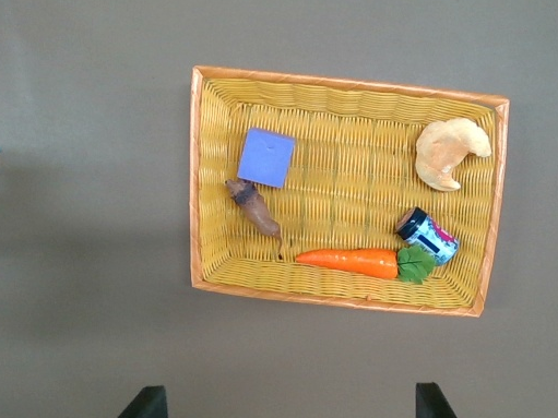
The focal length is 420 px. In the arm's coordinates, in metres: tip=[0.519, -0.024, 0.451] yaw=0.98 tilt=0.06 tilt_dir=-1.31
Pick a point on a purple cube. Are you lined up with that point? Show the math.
Purple cube: at (266, 155)
Where the gripper would land: (323, 227)
Gap right in the image ≈ -0.068 m
Gap up in the image ≈ 0.100 m
Image right, in the arm's axes = (cos(yaw), sin(yaw)) = (cos(0.98), sin(0.98)) = (0.557, 0.830)
Image up, in the arm's axes = (-sin(yaw), cos(yaw)) = (-0.830, 0.557)
Move = gap right × image right + gap up × image up = -0.068 × (0.557, 0.830) + 0.100 × (-0.830, 0.557) = (-0.121, -0.001) m
Target = tip + move = (0.519, -0.024) + (-0.121, -0.001) = (0.398, -0.025) m
Length of the move = √((-0.121)² + (-0.001)²) = 0.121 m
Lined up (within 0.02 m)? 0.121 ≥ 0.02, so no
